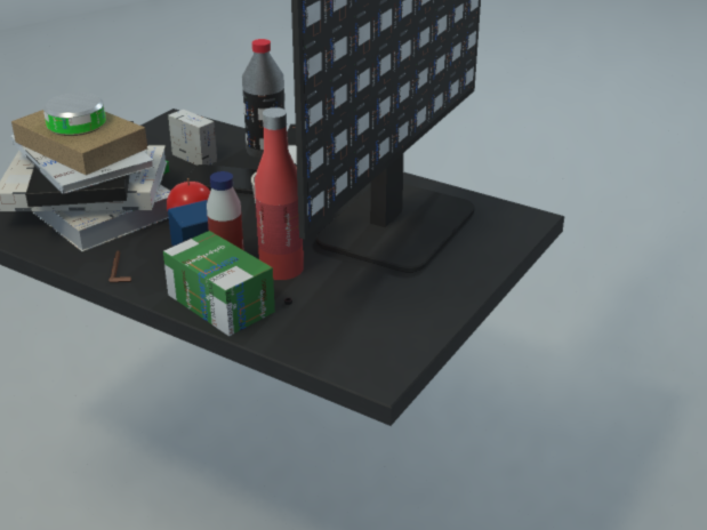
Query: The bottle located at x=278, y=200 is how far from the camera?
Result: About 1.27m.
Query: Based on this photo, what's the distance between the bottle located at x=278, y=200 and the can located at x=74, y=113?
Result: Best guess: 0.35m.
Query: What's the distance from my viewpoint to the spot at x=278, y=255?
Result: The depth is 1.31m.
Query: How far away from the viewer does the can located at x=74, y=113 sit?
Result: 1.39m, roughly.
